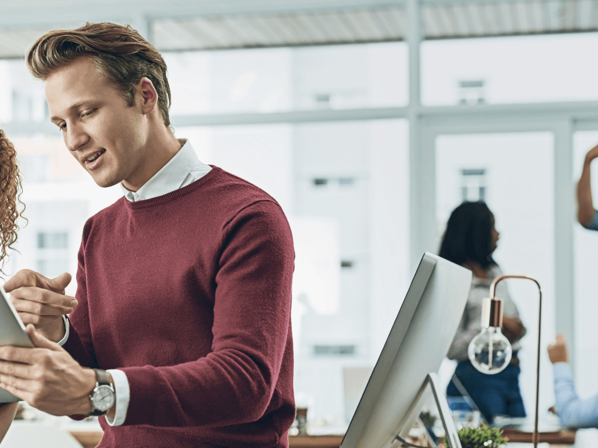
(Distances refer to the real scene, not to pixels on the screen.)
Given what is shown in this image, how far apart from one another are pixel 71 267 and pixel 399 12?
8.08ft

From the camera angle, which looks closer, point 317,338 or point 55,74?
point 55,74

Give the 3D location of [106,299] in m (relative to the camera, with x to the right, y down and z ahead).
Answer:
(-0.34, 0.13, 1.26)

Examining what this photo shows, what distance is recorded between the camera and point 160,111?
52.3 inches

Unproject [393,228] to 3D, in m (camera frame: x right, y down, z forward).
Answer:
(0.53, 0.03, 4.18)

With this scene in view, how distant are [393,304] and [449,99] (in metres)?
1.20

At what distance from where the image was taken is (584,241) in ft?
13.5

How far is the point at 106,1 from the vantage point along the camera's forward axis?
4353 mm

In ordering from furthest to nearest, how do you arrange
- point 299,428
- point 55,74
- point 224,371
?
point 299,428
point 55,74
point 224,371

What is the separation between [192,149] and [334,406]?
2959 millimetres

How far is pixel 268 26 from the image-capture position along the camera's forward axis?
4.34m

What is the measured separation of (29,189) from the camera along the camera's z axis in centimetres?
444

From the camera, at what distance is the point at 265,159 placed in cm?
428

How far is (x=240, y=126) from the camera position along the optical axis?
14.1 feet

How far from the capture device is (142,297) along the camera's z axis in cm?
119

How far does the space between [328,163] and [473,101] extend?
872mm

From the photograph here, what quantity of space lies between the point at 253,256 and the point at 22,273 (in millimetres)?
424

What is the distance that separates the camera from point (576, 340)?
4.09m

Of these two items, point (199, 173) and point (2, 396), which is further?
point (199, 173)

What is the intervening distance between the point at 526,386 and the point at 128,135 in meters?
3.25

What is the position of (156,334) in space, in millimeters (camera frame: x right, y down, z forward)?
(-233, 180, 1183)

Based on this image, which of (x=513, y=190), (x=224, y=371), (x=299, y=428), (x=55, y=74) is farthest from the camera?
(x=513, y=190)
